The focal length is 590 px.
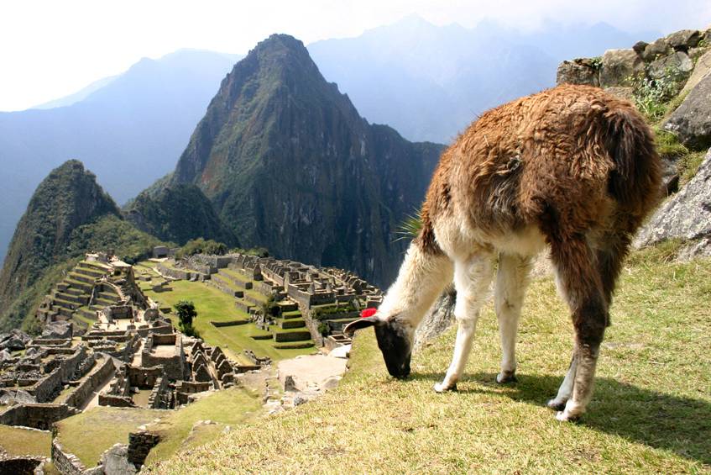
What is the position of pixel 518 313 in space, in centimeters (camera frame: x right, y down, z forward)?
(111, 52, 405)

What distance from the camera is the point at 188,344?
2445cm

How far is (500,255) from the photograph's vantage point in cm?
403

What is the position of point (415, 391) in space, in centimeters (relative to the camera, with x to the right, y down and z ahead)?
(42, 107, 412)

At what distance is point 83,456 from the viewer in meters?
8.63

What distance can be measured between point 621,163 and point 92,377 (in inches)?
700

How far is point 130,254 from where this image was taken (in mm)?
67062

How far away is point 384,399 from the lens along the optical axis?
13.4 feet

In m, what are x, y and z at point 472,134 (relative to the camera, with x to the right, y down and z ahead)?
(0.75, -0.66, 3.79)

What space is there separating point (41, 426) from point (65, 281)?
130ft

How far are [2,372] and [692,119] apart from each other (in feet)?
63.1

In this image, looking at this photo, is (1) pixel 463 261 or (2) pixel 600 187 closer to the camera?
(2) pixel 600 187

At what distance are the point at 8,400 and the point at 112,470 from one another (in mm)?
9661

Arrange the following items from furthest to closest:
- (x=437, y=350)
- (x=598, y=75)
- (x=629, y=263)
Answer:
(x=598, y=75), (x=629, y=263), (x=437, y=350)

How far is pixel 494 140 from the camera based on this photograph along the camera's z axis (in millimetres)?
3557

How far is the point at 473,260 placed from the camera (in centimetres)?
382

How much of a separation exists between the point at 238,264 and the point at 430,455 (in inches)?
2173

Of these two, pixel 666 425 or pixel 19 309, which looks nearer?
pixel 666 425

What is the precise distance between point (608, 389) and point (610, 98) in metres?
1.83

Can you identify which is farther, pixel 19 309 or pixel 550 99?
pixel 19 309

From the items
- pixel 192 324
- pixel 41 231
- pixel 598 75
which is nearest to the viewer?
pixel 598 75

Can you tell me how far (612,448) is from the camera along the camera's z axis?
2.95 m

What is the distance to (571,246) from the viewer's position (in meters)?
3.17
